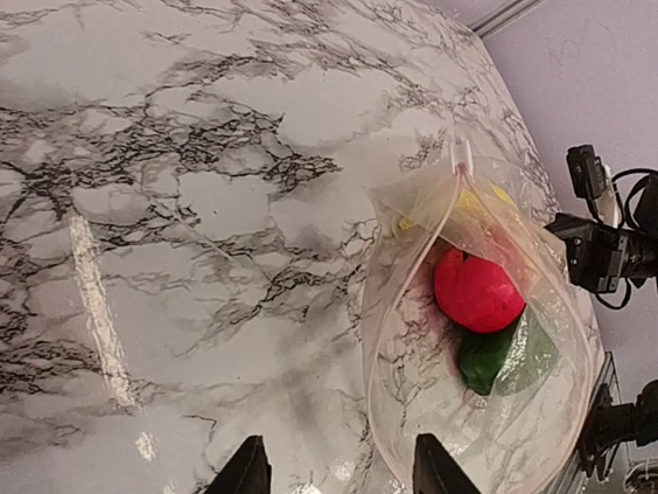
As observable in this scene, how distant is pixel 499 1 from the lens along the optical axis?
63.5cm

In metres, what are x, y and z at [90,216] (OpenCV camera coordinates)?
(-0.115, -0.015, 0.165)

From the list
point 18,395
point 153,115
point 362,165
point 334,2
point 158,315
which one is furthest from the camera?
point 334,2

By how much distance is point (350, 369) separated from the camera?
0.23 m

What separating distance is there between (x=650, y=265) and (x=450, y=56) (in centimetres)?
40.3

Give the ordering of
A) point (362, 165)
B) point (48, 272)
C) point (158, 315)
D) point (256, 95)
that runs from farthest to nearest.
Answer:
point (362, 165) → point (256, 95) → point (158, 315) → point (48, 272)

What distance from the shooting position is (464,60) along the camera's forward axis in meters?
0.57

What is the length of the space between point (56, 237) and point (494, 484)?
0.37m

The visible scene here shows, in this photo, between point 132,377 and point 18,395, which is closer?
point 18,395

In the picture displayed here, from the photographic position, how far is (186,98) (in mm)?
219

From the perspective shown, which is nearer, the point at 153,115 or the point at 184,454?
the point at 184,454

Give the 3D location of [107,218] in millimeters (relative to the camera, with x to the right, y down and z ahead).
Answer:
(-107, -14, 171)

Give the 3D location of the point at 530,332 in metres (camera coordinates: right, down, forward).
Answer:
(0.154, 0.065, 0.271)

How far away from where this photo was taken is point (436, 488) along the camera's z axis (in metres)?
0.07

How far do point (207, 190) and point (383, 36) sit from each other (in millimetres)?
319

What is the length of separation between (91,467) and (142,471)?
2.4 cm

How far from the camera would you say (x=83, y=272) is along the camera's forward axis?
15.6cm

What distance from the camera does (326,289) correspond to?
0.24 meters

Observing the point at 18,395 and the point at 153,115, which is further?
the point at 153,115

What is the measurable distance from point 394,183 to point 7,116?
0.921 ft

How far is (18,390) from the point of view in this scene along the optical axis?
12.1 centimetres

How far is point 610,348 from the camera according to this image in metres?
0.64

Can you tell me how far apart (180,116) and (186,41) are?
0.07m
